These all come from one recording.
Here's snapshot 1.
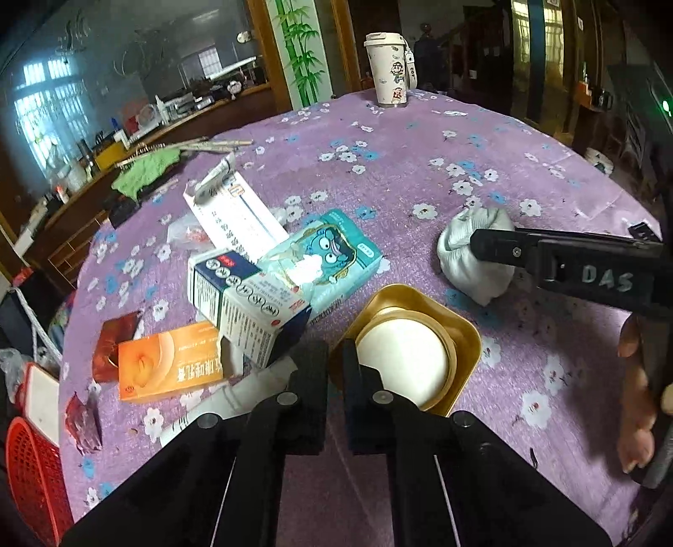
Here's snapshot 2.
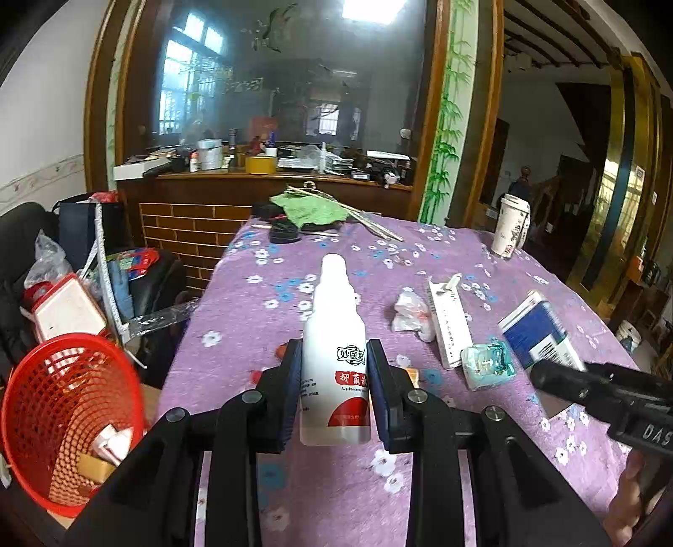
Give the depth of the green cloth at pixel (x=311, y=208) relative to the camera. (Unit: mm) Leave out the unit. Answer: 570
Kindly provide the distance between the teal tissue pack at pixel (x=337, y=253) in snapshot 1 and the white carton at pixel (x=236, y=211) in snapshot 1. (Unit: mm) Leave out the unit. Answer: 87
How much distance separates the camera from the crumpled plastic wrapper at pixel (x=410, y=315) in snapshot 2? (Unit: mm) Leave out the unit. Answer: 316
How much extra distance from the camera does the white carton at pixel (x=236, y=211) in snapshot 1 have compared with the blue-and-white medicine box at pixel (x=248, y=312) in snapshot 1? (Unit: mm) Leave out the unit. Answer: 58
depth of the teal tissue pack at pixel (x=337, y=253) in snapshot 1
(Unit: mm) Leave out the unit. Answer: 178
